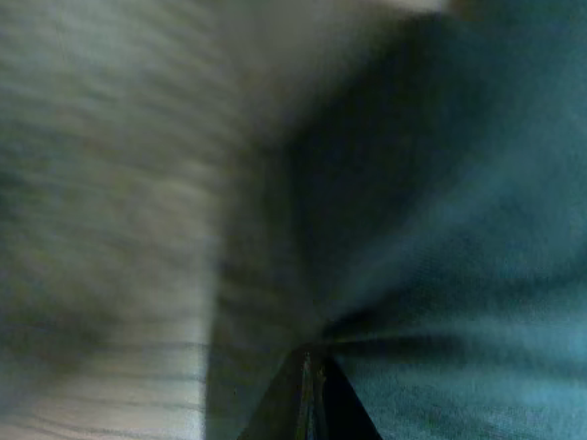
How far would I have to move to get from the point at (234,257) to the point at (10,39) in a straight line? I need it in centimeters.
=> about 6.2 centimeters
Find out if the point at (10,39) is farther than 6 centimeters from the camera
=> yes
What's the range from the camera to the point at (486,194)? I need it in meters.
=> about 0.092 meters
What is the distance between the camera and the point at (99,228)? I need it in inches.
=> about 3.9 inches
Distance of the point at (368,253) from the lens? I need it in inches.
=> about 3.8 inches
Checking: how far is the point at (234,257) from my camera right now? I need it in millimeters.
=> about 95 millimeters
